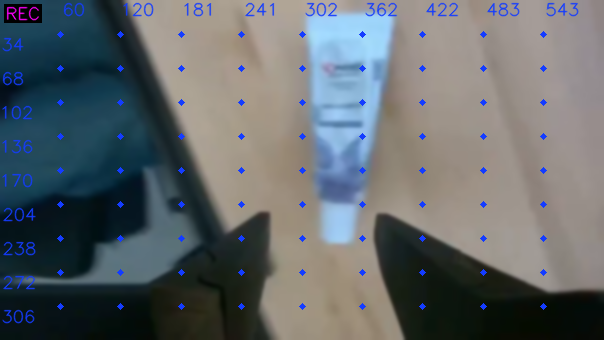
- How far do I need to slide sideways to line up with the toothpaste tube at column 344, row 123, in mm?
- About 9 mm to the right, I think.
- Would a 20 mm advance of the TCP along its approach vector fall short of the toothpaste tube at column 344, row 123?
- yes
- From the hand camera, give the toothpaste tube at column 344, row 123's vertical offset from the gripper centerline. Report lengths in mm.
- Shift 29 mm up to line up.
